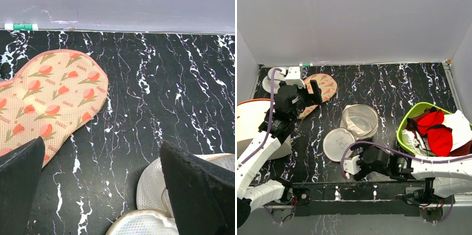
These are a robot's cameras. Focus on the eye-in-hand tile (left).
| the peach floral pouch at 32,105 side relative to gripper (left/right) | left |
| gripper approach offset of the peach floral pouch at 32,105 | 0.201m |
